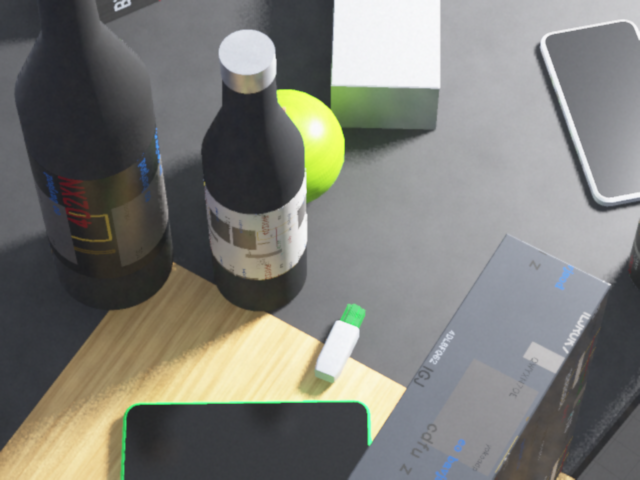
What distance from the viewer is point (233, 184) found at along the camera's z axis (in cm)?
107.9

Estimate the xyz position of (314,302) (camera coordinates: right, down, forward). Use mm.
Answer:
(-3, 40, 1205)

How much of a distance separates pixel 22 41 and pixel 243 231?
11.28 inches

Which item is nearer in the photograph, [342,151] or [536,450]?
[536,450]

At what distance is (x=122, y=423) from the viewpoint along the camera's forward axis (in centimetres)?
115.8

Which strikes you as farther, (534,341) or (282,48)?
(282,48)

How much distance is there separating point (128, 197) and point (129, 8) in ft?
0.857

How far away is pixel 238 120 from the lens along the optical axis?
1.047 m

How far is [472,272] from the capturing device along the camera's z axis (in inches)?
47.87

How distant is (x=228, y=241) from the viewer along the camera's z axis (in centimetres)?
113.5

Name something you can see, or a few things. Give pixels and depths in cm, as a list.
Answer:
- phone (601, 103): 127.4 cm
- bottle (254, 182): 107.6 cm

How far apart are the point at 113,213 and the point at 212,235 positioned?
0.073 m

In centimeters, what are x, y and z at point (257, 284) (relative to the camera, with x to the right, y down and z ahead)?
(-3.9, 2.7, 116.9)

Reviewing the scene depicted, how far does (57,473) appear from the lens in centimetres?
114.1

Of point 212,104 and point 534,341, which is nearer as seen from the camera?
point 534,341

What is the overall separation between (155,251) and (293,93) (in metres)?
0.138

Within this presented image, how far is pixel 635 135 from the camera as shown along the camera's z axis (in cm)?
126.1

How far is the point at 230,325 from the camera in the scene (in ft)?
3.915
